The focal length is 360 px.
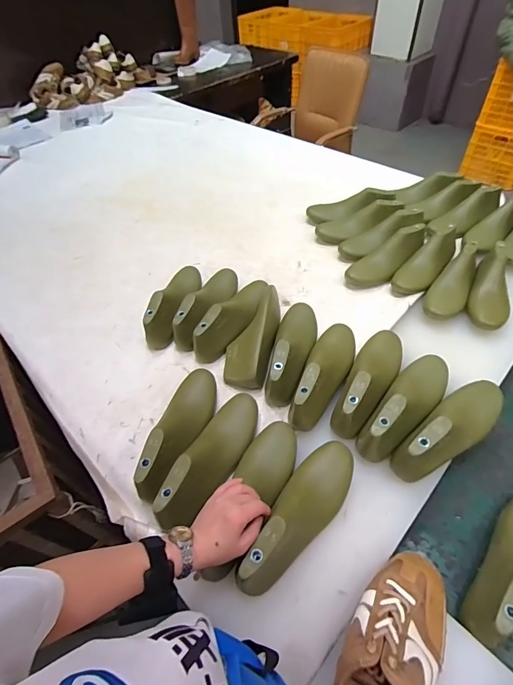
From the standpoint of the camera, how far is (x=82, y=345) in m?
0.81

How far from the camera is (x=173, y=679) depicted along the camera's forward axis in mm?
199

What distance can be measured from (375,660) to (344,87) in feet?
7.64

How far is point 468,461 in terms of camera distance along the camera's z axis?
0.66 metres

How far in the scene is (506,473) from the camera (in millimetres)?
643

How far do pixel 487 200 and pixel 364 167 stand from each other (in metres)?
0.49

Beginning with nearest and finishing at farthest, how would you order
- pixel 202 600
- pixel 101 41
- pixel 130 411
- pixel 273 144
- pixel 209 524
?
pixel 209 524 → pixel 202 600 → pixel 130 411 → pixel 273 144 → pixel 101 41

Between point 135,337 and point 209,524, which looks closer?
point 209,524

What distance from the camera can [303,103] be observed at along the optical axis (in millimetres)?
2150

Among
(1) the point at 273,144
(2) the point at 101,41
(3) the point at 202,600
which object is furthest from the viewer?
(2) the point at 101,41

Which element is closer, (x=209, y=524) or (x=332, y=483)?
(x=209, y=524)

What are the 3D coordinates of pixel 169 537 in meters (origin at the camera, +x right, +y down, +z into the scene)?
(-0.109, 0.243, 0.446)

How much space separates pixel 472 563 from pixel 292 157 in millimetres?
1421

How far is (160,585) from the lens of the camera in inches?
16.16

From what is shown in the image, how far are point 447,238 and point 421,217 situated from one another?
0.375ft

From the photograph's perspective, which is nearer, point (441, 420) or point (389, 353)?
point (441, 420)

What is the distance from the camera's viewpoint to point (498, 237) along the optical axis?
960mm

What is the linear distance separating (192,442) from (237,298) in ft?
1.15

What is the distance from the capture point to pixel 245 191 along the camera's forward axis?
1.31 m

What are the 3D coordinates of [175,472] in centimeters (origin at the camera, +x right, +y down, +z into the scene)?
(-12.4, 19.8, 54.1)

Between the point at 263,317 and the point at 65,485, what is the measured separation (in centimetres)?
52.3

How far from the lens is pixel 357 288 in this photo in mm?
903

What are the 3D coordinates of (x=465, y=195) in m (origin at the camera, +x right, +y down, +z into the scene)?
(0.596, -0.419, 1.017)
